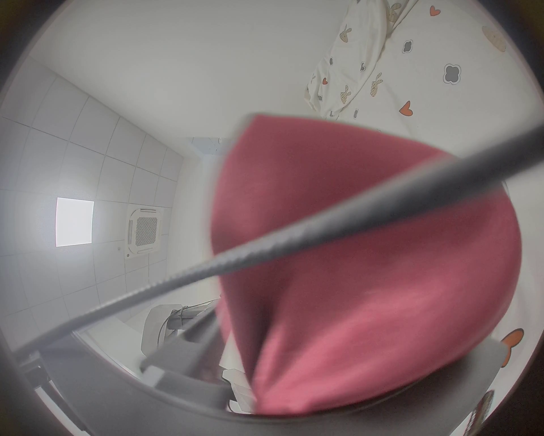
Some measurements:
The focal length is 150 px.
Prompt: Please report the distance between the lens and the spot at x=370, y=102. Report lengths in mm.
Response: 336 mm

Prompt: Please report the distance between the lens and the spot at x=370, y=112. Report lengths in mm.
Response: 341 mm

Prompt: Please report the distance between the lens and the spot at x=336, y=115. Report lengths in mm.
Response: 619 mm

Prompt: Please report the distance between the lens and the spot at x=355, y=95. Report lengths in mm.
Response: 431 mm

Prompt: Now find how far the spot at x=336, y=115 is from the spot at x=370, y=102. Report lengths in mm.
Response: 323 mm

